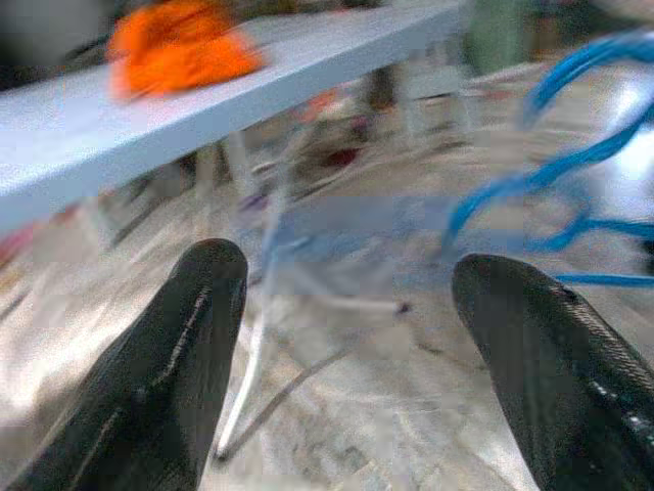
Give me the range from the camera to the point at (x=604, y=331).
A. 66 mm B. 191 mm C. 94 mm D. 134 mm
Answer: A. 66 mm
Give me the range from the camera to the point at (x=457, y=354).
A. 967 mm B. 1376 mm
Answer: A. 967 mm
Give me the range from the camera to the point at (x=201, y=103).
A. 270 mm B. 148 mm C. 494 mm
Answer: C. 494 mm
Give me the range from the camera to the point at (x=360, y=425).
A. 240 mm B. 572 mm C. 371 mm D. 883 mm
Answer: D. 883 mm
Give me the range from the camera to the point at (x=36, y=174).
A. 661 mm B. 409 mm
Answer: B. 409 mm
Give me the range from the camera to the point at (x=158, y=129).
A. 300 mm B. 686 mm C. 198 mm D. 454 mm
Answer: D. 454 mm
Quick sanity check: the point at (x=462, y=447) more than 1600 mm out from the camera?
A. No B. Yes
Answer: A. No
